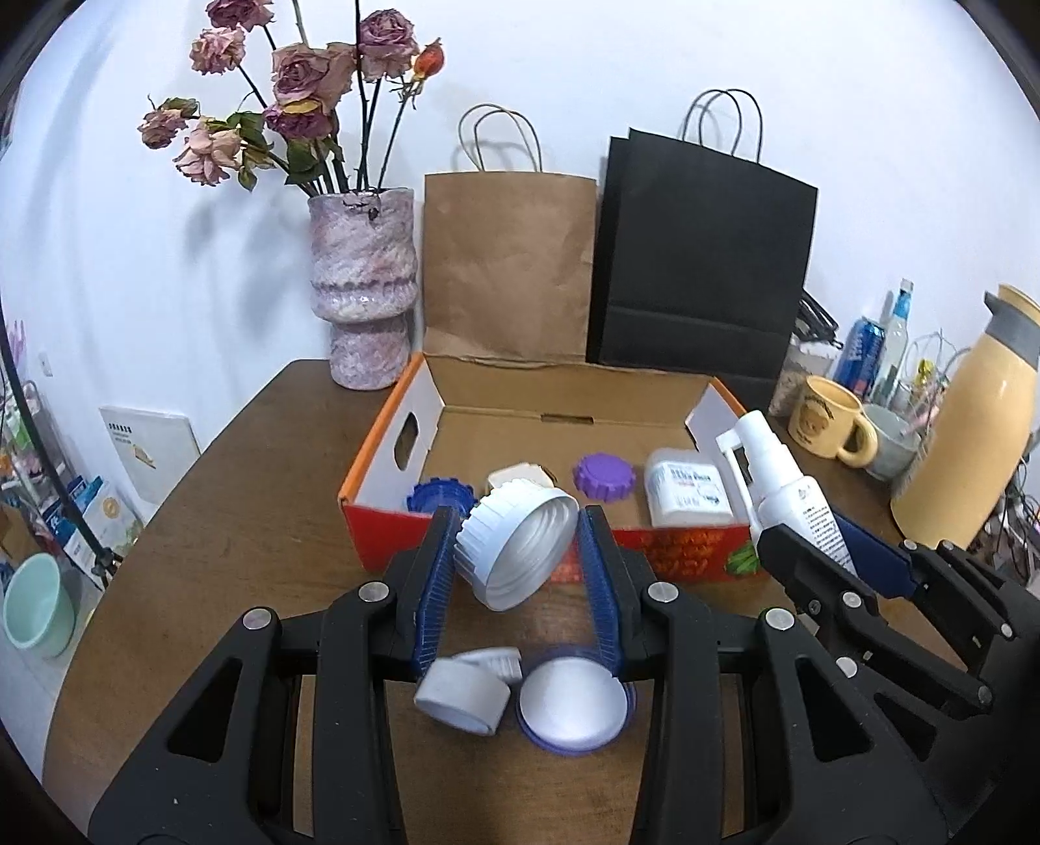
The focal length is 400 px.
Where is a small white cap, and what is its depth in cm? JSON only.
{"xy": [463, 692], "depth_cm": 15.2}
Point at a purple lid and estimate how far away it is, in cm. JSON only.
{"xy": [602, 476], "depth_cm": 33.6}
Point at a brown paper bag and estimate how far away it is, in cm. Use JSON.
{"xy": [511, 259], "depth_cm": 43.3}
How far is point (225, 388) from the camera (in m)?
0.59
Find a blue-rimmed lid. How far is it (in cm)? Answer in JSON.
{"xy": [576, 699], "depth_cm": 18.3}
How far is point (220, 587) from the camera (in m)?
0.21
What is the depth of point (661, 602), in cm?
7.3
